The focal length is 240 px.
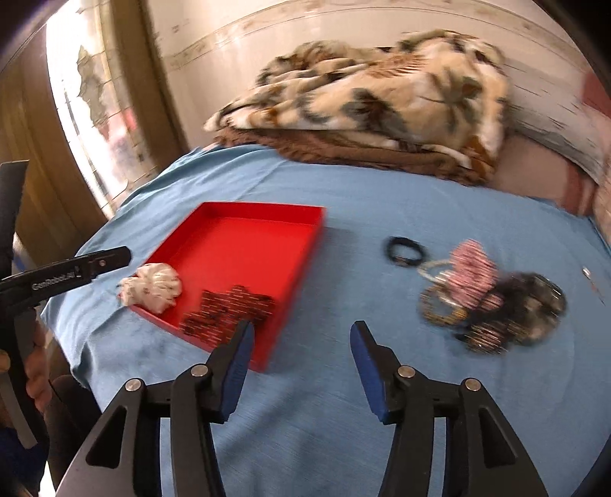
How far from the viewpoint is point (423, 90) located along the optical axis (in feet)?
1.070

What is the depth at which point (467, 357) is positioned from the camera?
0.180 m

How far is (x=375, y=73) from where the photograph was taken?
0.376 meters

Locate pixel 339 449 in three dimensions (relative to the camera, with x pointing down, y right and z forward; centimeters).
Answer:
(15.1, 3.1, 14.7)

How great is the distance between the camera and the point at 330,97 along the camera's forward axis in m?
0.431

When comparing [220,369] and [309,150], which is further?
[309,150]

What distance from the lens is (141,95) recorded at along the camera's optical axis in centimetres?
71.2

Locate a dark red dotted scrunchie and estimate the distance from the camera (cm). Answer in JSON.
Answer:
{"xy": [229, 312], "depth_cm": 20.6}

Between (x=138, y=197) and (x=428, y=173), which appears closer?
(x=428, y=173)

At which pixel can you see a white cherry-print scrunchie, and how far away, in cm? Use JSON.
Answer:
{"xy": [153, 289], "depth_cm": 25.2}

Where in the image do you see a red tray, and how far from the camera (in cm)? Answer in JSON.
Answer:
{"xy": [264, 214], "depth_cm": 37.7}

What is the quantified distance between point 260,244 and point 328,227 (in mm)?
106

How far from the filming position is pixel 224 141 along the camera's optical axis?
0.719 m

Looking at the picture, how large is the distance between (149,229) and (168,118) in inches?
35.38

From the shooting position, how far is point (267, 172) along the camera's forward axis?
53.2 centimetres

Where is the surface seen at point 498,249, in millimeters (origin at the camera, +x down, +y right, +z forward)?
(-22, 300, 264)

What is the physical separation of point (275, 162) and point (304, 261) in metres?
0.390

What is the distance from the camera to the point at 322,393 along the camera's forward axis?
18.7 centimetres

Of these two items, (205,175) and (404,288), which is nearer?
(404,288)

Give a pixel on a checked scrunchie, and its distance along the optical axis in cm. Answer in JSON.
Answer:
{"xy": [472, 268], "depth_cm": 21.7}

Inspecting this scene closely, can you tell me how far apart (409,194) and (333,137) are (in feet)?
0.786

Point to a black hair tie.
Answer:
[405,252]
